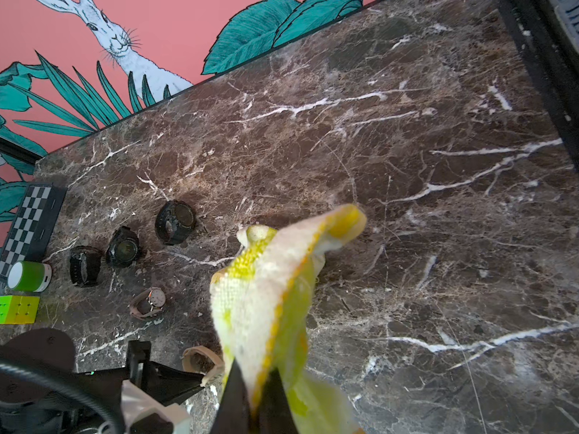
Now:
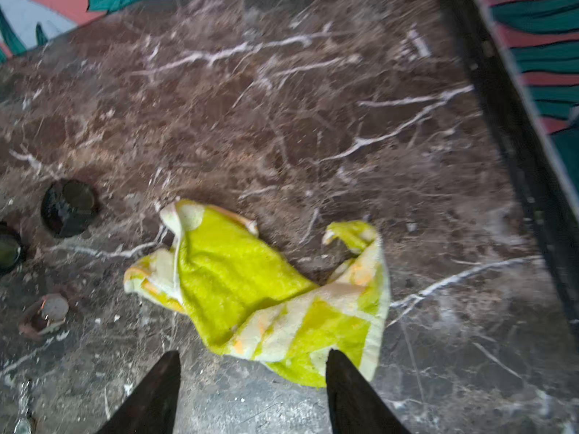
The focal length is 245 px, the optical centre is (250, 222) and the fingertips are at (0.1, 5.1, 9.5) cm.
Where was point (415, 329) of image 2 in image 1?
[483, 377]
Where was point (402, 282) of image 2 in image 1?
[470, 327]
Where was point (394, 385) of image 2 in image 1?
[456, 430]
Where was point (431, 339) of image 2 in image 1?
[502, 391]
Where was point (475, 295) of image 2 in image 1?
[560, 355]
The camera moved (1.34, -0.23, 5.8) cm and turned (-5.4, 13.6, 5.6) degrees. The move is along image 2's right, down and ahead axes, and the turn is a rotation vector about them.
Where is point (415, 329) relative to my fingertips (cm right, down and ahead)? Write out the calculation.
Match in image 1: (483, 377)
Lens distortion: small
Without the rotation = (483, 377) rotated by (5.4, -13.6, -5.6) degrees = (394, 309)
Parallax in x = 394 - 415 = -21 px
Pixels from centre = 394 - 250 = 144 px
Depth = (focal length * move right - pixels from centre * move ahead) / parallax = (245 * 1.34 - 144 * 5.8) / (-21) = (328.3 - 835.2) / (-21) = -506.9 / (-21) = 24.1 cm
Right of the camera ~ 16.3 cm
Down from the camera ~ 9.8 cm
From the fingertips = (right, down, depth) - fingertips = (16.3, 9.8, 24.1) - (0.1, 5.1, 9.5) = (16.2, 4.7, 14.6) cm
Would closing now pinch that exact spot? no
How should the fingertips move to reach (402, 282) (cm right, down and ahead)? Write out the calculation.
Match in image 1: (470, 327)
Lens distortion: small
Without the rotation = (470, 327) rotated by (5.4, -13.6, -5.6) degrees = (384, 272)
Parallax in x = 384 - 402 = -18 px
Pixels from centre = 384 - 250 = 134 px
Depth = (focal length * move right - pixels from centre * move ahead) / parallax = (245 * 1.34 - 134 * 5.8) / (-18) = (328.3 - 777.2) / (-18) = -448.9 / (-18) = 24.9 cm
Right of the camera ~ 15.5 cm
Down from the camera ~ 5.7 cm
From the fingertips = (right, down, depth) - fingertips = (15.5, 5.7, 24.9) - (0.1, 5.1, 9.5) = (15.4, 0.6, 15.4) cm
Would closing now pinch that exact spot? no
